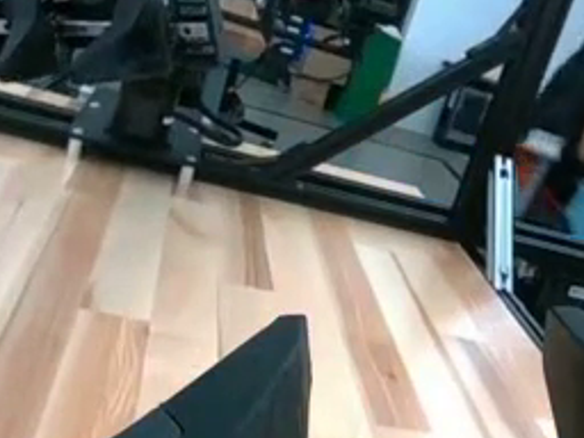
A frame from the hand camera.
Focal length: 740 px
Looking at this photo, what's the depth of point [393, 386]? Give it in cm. Roughly 49.0 centimetres
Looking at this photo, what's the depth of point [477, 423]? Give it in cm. Roughly 47.5 centimetres
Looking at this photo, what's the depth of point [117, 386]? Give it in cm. Roughly 41.0 centimetres
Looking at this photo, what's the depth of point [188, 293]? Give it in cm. Roughly 53.1 centimetres
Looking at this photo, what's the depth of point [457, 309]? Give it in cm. Roughly 64.4 centimetres
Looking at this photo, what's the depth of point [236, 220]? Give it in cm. Roughly 69.2 centimetres
